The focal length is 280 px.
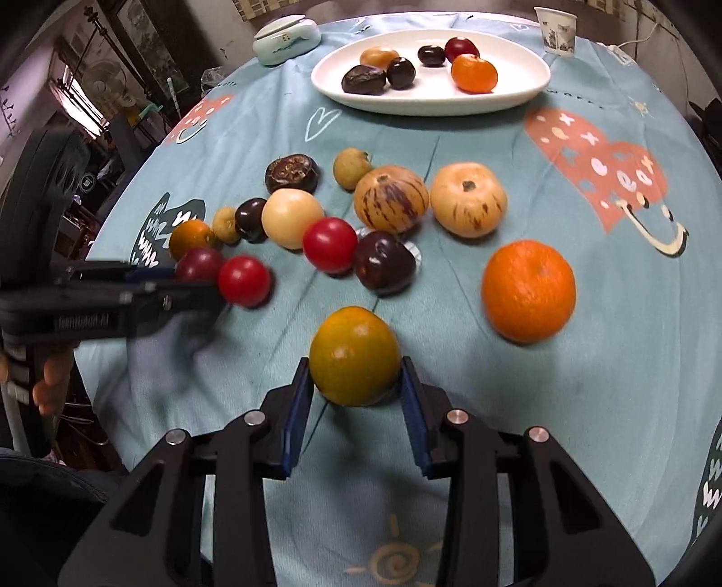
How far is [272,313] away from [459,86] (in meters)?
0.251

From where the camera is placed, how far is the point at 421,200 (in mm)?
136

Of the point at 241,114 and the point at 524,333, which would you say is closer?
the point at 524,333

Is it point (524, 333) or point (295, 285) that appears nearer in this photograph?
point (524, 333)

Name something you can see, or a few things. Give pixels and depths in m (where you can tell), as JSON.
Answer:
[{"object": "bright orange tangerine", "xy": [528, 291], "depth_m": 0.094}, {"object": "paper cup", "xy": [557, 30]}, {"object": "teal patterned tablecloth", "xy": [586, 398]}, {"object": "white oval plate", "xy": [510, 97], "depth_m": 0.142}, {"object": "yellow-orange tangerine", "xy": [354, 355], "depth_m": 0.097}, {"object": "lidded ceramic pot", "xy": [286, 38]}]

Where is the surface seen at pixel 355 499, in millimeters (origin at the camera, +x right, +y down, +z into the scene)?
(-1, 97, 106)

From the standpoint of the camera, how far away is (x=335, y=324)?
0.104 metres

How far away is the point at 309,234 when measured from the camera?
5.80 inches

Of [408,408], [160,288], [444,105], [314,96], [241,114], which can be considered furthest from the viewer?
[241,114]

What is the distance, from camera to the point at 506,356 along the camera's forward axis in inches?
4.60

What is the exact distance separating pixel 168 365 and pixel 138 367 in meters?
0.045

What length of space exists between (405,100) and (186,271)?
19.0 cm

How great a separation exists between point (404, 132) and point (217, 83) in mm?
1194

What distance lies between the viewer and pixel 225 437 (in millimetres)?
64

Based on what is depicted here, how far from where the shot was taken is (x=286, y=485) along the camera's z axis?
0.115 meters

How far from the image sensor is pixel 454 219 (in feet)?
0.429

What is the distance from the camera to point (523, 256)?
0.327ft

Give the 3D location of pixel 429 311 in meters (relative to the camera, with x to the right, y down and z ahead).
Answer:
(0.037, 0.008, 0.137)
